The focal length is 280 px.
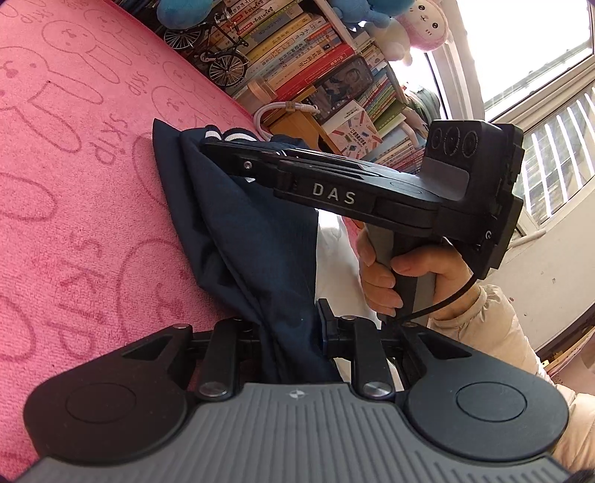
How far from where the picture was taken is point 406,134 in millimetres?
613

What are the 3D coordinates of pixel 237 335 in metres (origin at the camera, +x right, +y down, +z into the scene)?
(-0.020, 0.033, 0.091)

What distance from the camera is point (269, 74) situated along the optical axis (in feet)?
1.417

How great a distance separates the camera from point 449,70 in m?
0.630

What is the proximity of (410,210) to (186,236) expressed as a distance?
115 mm

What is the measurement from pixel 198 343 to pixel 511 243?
97.5 centimetres

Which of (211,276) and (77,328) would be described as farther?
(211,276)

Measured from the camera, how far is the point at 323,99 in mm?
502

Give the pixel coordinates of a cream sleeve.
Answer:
(491, 327)

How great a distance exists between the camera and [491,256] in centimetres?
12.6

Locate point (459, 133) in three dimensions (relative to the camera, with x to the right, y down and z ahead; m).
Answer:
(0.102, -0.067, 0.143)

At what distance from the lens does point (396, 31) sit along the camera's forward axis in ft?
1.462

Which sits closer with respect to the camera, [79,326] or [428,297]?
[79,326]

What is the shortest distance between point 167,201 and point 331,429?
142 mm

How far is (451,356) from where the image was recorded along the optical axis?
0.242 feet

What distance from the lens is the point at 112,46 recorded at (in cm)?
17.2

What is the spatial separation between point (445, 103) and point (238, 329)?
3.113 feet

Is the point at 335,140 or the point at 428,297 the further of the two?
the point at 335,140

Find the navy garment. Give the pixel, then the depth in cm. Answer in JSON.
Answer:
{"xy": [238, 238], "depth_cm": 12.7}
